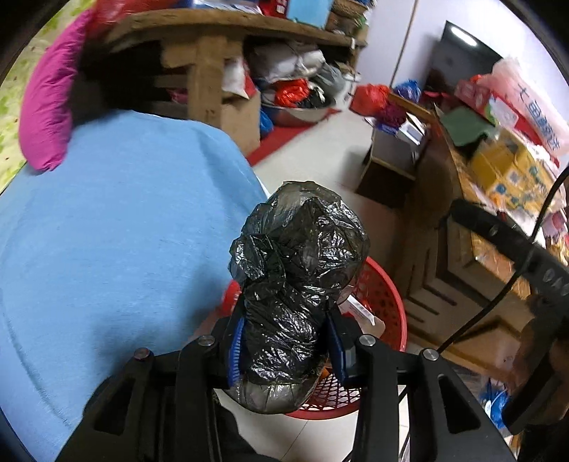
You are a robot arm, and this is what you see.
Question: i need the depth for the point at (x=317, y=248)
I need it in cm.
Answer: 9.8 centimetres.

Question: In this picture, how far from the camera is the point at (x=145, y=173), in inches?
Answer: 9.8 inches.

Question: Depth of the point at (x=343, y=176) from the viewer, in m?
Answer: 0.984 metres.

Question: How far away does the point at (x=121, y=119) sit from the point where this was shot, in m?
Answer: 0.353 metres.

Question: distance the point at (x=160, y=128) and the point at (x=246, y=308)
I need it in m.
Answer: 0.390 metres.

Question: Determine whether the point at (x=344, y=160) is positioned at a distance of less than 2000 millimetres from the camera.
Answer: Yep.

